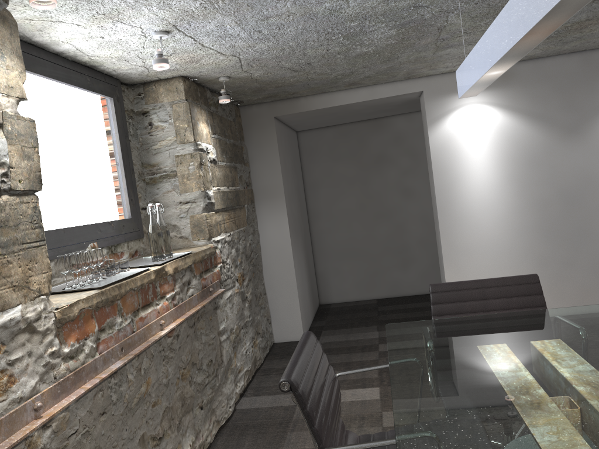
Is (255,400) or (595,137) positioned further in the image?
(595,137)

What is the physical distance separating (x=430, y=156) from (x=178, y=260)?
2.57 m

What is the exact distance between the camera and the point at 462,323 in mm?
2128

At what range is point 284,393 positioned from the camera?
3.49 metres

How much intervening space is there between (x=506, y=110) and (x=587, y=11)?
4.21 ft

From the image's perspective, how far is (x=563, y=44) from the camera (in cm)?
381

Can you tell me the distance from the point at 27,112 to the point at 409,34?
2.07m

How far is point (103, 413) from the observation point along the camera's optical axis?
1.87 metres

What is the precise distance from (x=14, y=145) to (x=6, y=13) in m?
0.43

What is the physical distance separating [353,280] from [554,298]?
2.21 meters

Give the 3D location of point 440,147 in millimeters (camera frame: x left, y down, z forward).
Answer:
(-1187, -649, 4378)

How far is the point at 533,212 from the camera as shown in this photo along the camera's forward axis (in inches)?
170

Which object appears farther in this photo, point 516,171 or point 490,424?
point 516,171

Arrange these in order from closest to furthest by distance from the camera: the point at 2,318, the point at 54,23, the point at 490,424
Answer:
the point at 490,424
the point at 2,318
the point at 54,23

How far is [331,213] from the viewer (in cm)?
592

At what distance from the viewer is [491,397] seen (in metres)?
1.41

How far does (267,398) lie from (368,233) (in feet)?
9.29

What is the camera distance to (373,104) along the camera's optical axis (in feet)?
15.4

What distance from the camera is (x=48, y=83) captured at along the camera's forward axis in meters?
2.46

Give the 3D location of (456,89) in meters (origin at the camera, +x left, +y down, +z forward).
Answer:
(-1.31, -1.13, 4.32)

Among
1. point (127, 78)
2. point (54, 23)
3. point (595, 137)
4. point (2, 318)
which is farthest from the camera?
point (595, 137)

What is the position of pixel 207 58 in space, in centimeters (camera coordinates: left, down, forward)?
(52, -94, 294)

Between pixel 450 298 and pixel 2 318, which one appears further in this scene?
pixel 450 298
